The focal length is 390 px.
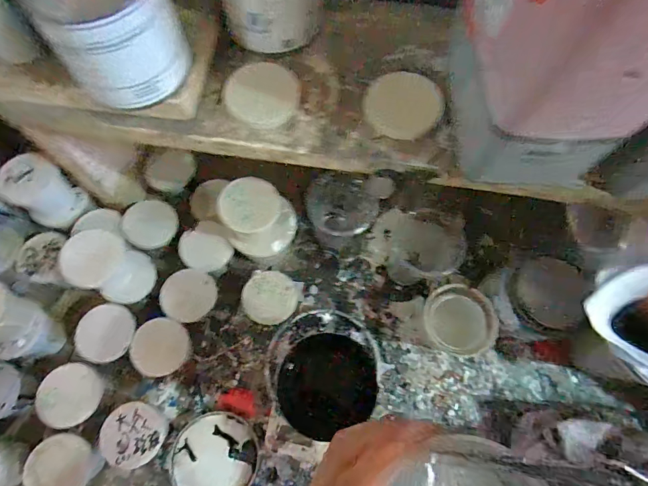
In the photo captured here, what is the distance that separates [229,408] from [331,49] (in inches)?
18.41

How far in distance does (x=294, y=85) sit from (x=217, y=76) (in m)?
0.08

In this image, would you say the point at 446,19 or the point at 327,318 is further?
the point at 327,318

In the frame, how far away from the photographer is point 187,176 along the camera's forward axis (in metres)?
0.59

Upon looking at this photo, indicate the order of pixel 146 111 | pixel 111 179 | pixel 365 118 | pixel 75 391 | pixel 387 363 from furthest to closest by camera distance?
1. pixel 387 363
2. pixel 111 179
3. pixel 75 391
4. pixel 365 118
5. pixel 146 111

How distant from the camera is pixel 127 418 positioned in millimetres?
465

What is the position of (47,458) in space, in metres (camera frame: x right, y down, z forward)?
(-0.313, 0.244, 0.431)

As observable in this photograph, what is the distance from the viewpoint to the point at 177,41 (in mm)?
334

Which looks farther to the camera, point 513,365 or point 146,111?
point 513,365

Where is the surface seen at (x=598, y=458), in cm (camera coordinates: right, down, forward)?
(32.8, 25.9, 48.8)

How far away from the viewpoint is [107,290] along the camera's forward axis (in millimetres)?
492

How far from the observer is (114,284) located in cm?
49.9

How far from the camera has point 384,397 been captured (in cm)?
56.2

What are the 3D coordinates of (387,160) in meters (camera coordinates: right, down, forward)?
(0.058, -0.077, 0.369)

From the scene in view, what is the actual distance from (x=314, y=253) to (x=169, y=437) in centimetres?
32.7

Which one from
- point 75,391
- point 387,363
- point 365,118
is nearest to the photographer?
point 365,118

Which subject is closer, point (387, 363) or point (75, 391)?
point (75, 391)

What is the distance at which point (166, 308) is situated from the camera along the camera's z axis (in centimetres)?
50.2

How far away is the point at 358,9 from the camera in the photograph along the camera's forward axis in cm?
38.8

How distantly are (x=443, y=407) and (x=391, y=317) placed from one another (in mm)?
142

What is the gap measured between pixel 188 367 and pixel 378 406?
27.3 centimetres

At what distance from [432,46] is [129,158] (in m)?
0.41

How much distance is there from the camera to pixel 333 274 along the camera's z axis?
0.62m
